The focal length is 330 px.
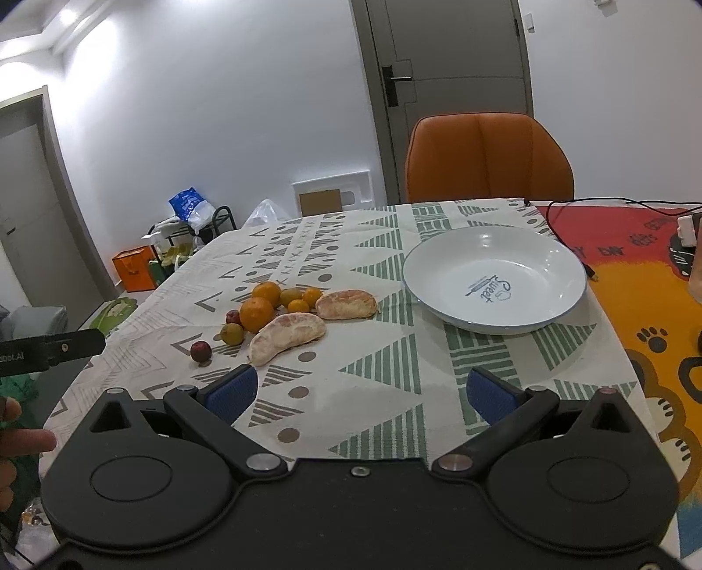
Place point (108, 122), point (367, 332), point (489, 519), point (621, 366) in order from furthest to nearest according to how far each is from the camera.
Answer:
point (108, 122), point (367, 332), point (621, 366), point (489, 519)

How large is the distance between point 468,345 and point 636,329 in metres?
0.205

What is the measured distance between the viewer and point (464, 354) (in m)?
0.294

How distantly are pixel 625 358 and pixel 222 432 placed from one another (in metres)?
0.319

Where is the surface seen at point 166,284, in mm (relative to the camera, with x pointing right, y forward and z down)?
(-372, 551, -11)

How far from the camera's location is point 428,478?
52 millimetres

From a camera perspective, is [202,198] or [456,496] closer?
[456,496]

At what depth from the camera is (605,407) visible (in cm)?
6.8

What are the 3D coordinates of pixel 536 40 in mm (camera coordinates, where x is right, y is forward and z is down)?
(877, 1090, -1241)

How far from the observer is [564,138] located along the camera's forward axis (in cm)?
118.5

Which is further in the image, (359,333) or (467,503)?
(359,333)

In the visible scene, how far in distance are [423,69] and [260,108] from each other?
3.097 feet

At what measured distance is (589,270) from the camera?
1.164ft

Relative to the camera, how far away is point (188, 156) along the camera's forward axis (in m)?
1.828

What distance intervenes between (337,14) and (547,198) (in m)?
1.476

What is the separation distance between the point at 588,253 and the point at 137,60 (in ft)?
8.589

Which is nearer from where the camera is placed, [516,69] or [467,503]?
[467,503]

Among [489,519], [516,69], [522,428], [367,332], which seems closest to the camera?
[489,519]

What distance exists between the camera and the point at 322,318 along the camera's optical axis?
380mm

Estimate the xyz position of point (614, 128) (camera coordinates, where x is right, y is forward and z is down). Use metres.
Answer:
(0.881, 0.774, -0.559)

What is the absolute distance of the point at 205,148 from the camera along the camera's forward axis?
1.795m

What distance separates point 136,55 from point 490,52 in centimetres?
226.4

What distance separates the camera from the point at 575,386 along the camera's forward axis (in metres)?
0.231
